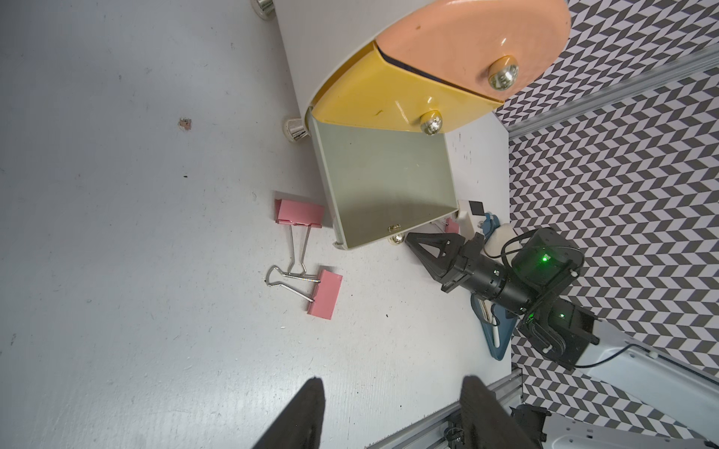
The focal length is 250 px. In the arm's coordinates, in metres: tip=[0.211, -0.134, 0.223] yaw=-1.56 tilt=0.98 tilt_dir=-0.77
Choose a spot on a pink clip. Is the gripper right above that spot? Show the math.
Pink clip: pixel (293, 212)
Where the gripper would land: (380, 382)
Offset right in the picture: about 0.057 m (measured parallel to the ground, though from here the point appears left of the landing spot)
Offset up in the picture: about 0.108 m
Picture right, in the arm's axes = (cos(yaw), sin(yaw)) = (cos(-1.56), sin(-1.56)) = (0.011, -1.000)
Picture up, in the arm's axes = (-sin(yaw), cos(yaw)) = (1.000, 0.011)
Move = offset right * picture right + offset up * picture up = 0.057 * (0.011, -1.000) + 0.108 * (1.000, 0.011) = (0.109, -0.056) m
New position = tip + move = (0.211, -0.134) + (0.109, -0.056) = (0.320, -0.190) m
Length of the move = sqrt(0.109^2 + (-0.056)^2) = 0.123 m
Lined up (within 0.02 m)? 0.123 >= 0.02, so no
